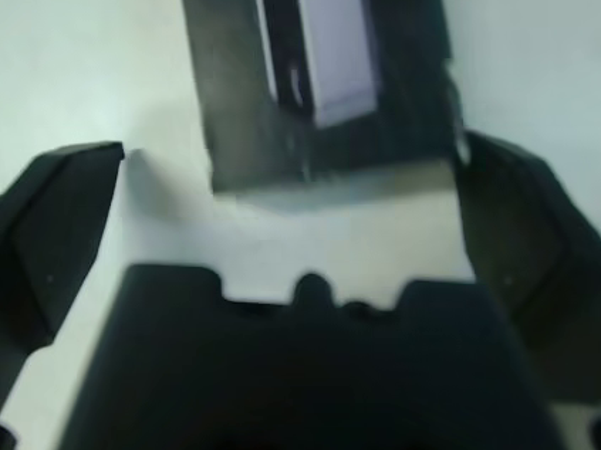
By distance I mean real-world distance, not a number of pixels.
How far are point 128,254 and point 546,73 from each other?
11.4 centimetres

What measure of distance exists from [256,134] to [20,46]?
0.065m

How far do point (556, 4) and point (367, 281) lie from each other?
0.084 meters

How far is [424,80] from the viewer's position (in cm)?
8.6

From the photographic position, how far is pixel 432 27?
8.5cm

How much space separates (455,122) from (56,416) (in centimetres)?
11.6

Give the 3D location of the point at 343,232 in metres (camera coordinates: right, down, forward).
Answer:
(0.011, 0.002, 0.107)

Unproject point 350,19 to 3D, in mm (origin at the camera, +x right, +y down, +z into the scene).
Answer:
(11, -43, 86)

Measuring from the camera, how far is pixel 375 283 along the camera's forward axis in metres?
0.108

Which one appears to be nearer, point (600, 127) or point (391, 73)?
point (391, 73)

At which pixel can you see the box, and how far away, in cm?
(313, 10), 8.6 cm

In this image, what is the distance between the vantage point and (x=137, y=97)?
0.333 feet

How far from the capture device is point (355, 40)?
0.284 feet

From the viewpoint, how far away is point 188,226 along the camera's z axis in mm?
104

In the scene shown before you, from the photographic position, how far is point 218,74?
3.61 inches

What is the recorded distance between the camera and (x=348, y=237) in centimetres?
10.7
